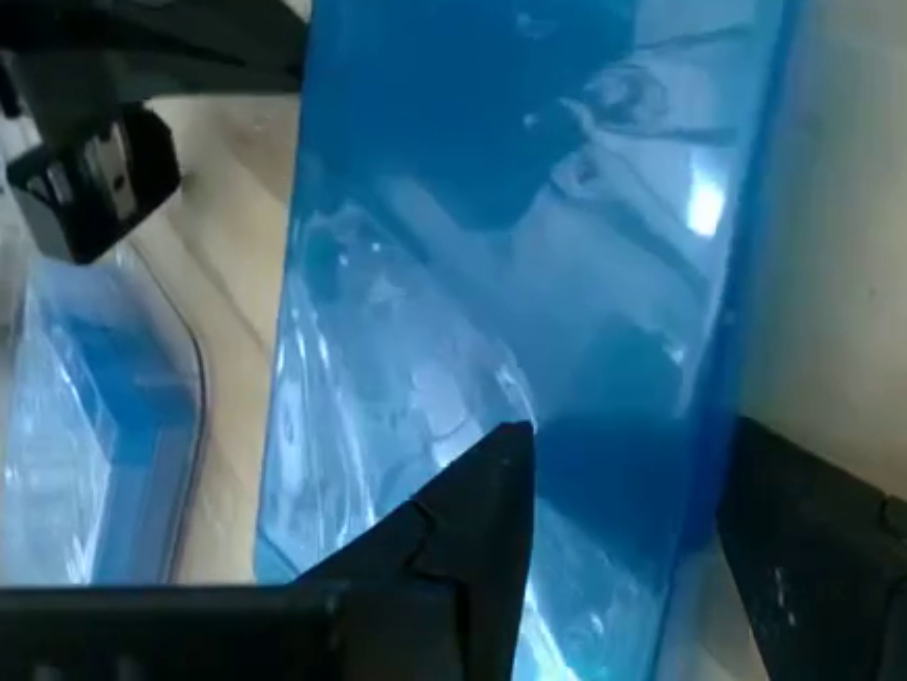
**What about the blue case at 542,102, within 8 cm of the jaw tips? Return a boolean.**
true

